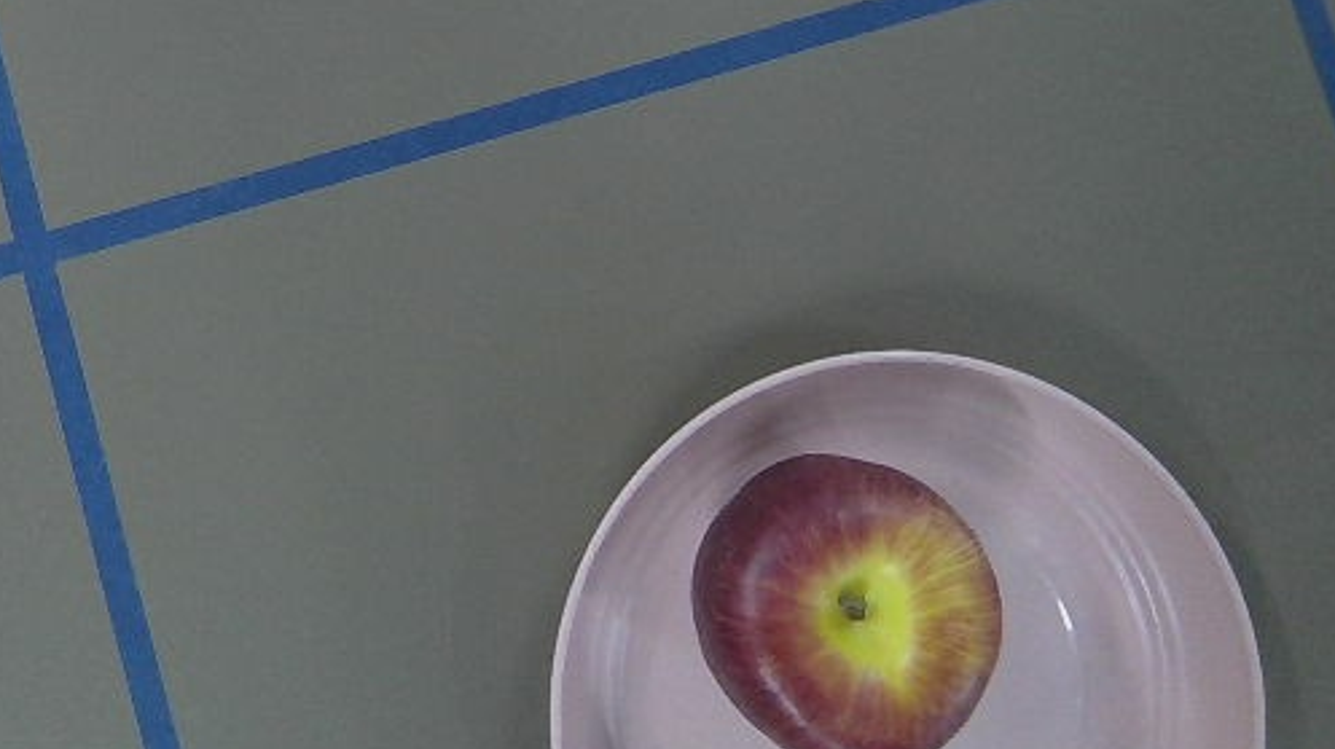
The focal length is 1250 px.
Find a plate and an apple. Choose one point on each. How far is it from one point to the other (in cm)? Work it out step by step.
Plate: pixel (1116, 734), depth ≈ 36.6 cm
Apple: pixel (847, 591), depth ≈ 30.6 cm
Gap across the image ≈ 11.3 cm
Depth gap = 36.6 - 30.6 = 6.0 cm
Straight-line distance = √(gap across the image² + depth gap²) = √(11.3² + 6.0²) = 12.8 cm
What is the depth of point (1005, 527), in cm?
37.1
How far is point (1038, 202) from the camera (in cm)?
38.6
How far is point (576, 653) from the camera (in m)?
0.354
